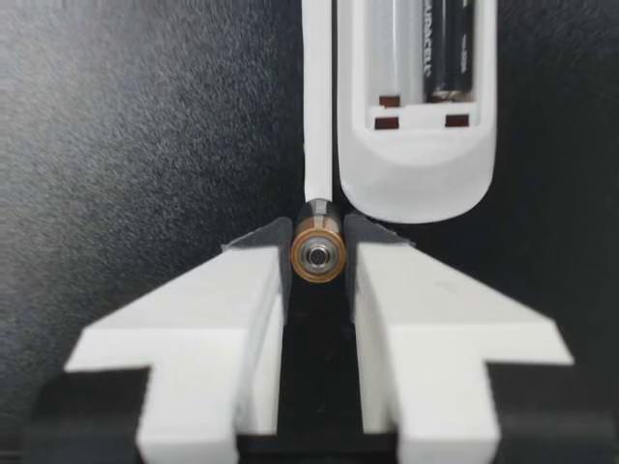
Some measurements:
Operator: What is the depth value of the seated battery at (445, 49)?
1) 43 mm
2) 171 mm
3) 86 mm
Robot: 2
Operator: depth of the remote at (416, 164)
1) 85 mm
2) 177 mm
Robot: 2
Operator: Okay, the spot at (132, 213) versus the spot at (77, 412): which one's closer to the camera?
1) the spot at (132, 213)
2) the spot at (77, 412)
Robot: 2
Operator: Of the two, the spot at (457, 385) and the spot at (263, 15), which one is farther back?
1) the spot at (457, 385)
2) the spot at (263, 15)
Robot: 2
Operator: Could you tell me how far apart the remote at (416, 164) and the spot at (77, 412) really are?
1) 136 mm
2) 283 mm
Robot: 1
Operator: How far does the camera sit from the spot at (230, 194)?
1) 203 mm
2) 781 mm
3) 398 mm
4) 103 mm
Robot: 1
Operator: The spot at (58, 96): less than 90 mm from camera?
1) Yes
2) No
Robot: 2
